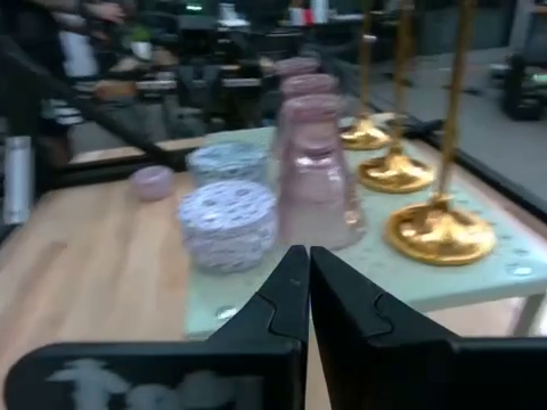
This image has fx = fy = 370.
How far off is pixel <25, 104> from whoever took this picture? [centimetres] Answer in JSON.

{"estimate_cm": 61.4}

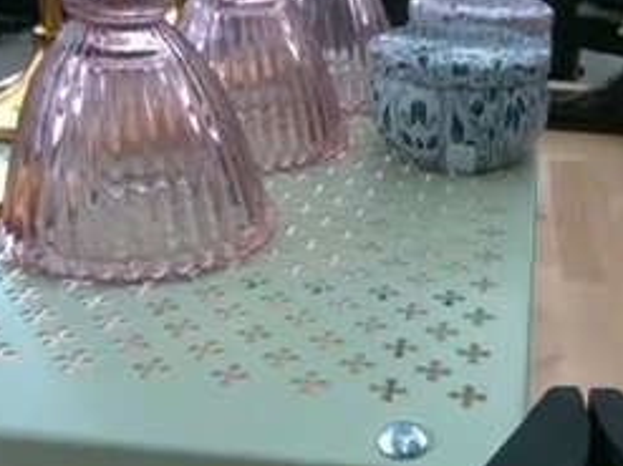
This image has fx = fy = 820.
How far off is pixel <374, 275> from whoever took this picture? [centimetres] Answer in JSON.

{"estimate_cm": 21.3}

